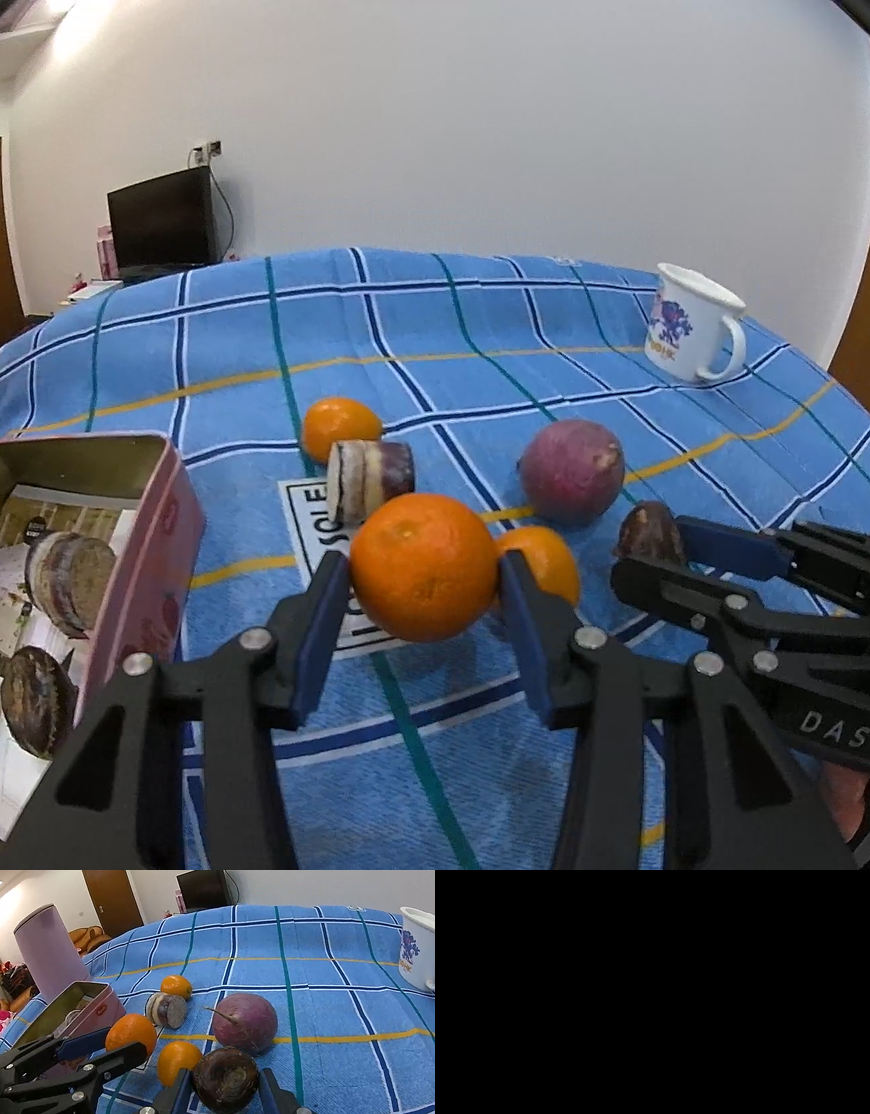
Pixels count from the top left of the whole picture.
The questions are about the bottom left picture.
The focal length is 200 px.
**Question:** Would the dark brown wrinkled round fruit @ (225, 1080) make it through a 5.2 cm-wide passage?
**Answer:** Yes.

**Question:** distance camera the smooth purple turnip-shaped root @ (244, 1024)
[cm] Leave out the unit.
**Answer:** 14.1

